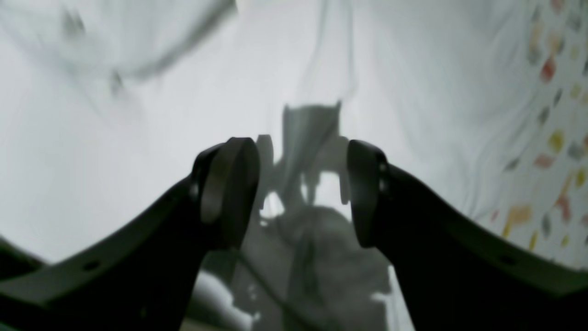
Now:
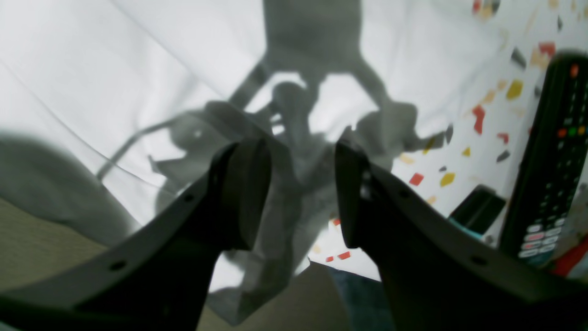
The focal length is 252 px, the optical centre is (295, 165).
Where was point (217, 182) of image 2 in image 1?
on the gripper
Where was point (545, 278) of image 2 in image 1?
on the gripper
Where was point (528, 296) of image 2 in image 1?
on the gripper
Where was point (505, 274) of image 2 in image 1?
on the gripper
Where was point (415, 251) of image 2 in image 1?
on the gripper
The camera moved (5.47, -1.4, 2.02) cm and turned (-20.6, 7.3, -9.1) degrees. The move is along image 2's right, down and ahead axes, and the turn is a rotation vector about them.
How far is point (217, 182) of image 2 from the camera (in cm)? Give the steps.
In image 1: it moves with the camera, so can't triangulate
Estimated depth ≈ 8.5 cm
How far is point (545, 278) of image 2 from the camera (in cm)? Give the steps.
In image 1: it moves with the camera, so can't triangulate
Estimated depth ≈ 4.8 cm
